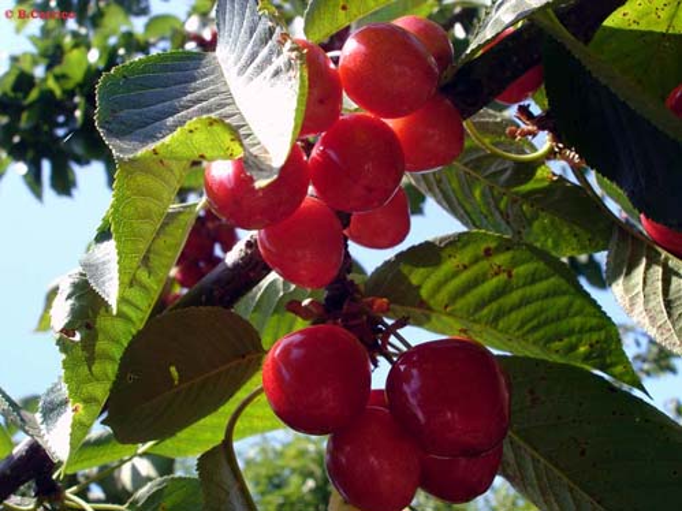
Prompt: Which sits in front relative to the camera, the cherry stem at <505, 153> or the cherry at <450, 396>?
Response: the cherry

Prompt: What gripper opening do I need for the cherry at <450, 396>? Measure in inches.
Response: 1.0 in

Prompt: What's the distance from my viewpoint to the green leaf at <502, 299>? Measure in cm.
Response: 29.2 cm

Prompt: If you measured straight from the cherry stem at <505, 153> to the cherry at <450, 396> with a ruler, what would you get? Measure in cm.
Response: 8.0 cm

